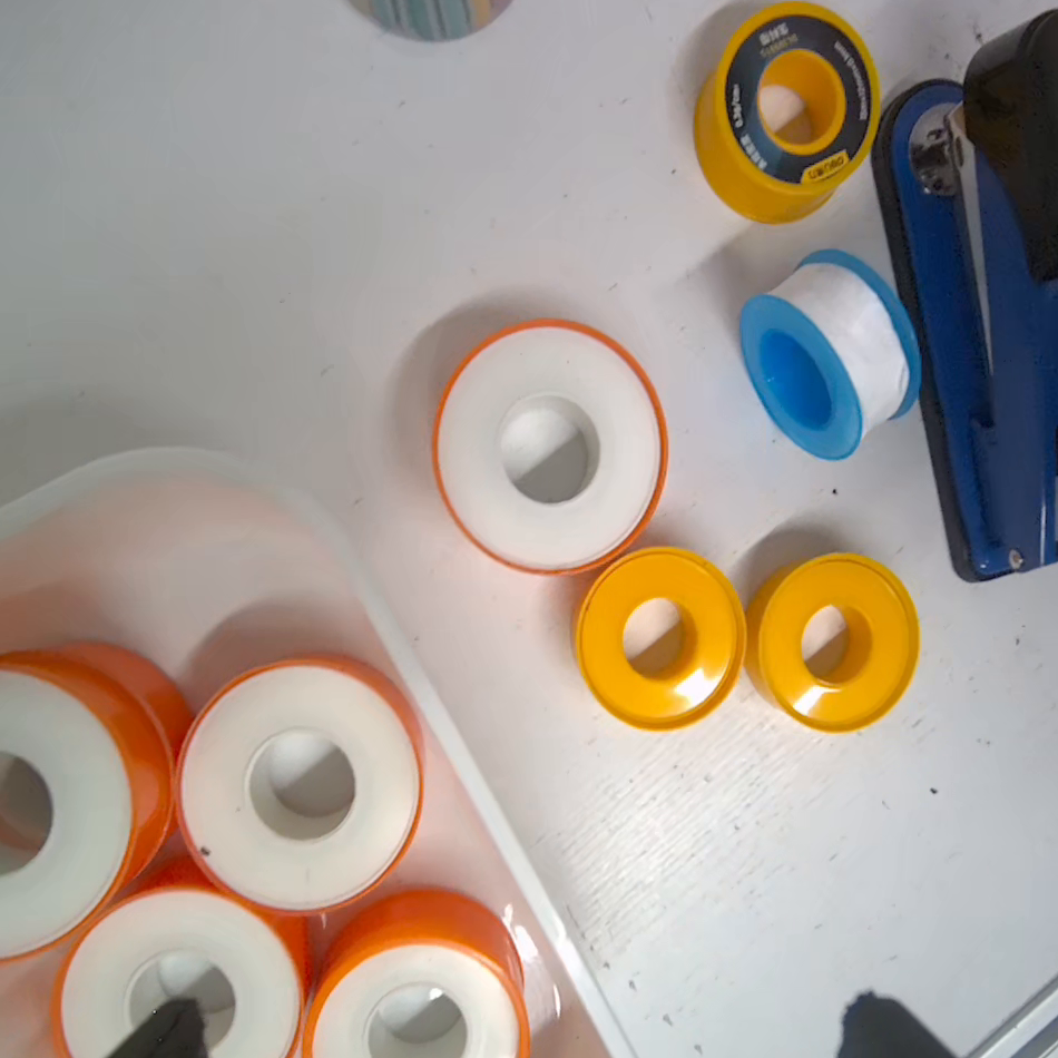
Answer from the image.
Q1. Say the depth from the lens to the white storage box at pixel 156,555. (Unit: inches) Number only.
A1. 9.0

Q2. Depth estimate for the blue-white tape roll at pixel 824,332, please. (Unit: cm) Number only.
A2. 20.4

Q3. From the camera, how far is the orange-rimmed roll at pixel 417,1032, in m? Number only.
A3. 0.254

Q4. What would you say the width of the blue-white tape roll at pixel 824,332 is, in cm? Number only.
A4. 5.1

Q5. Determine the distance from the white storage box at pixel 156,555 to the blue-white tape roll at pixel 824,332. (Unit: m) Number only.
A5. 0.204

